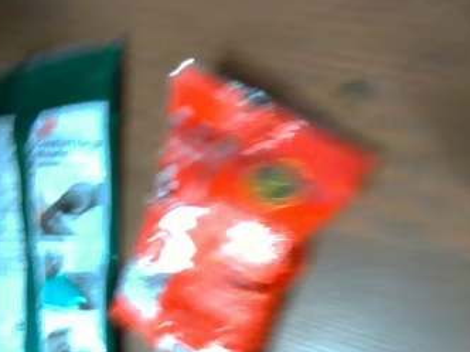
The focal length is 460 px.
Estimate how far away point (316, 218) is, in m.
0.224
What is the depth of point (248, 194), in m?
0.229
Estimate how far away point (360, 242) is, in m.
0.239
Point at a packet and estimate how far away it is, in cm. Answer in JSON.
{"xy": [258, 176], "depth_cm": 23.0}
